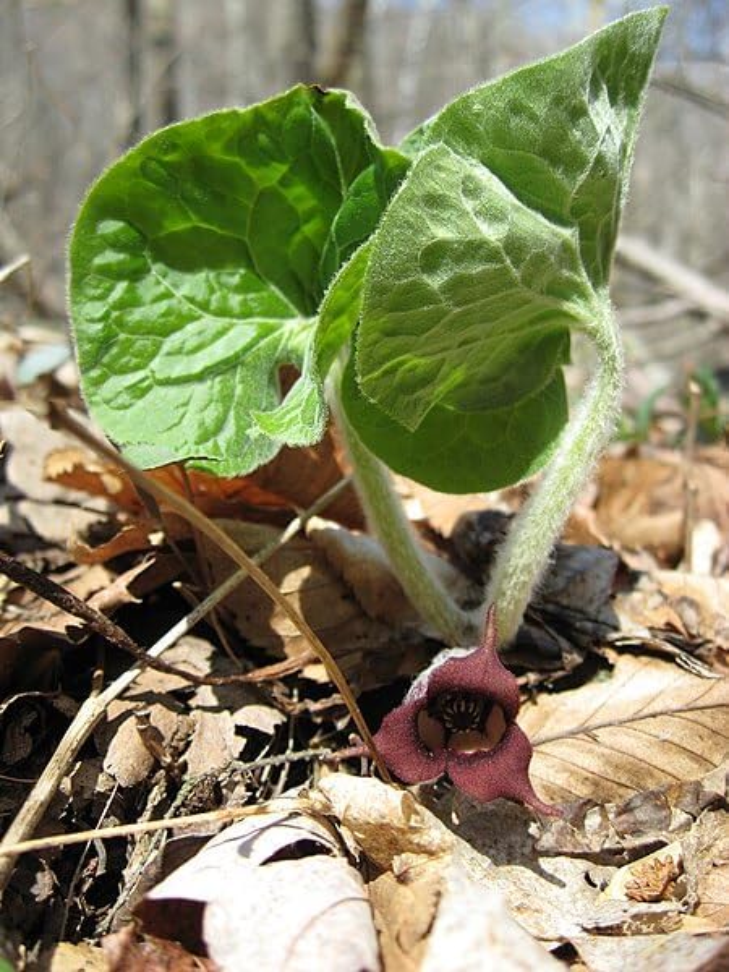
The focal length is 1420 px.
Q1. Report the point-to-point distance between the pale dried leaf located at 316,606 and the fuzzy green leaf located at 503,242. (Unit: inches) Number only.
A1. 3

Q2. What's the straight distance from the pair of leaves located at 329,266 over to the hairy plant stem located at 559,480? (Unit: inches) Number only.
A2. 2

Q3. Out of the curled dry leaf located at 211,490 and the hairy plant stem located at 559,480, which is closer in?
A3. hairy plant stem

Q4. How much is the distance from the thin branch located at 232,554 to the curled dry leaf located at 211,490? (Unit: inches) Number only.
A4. 3

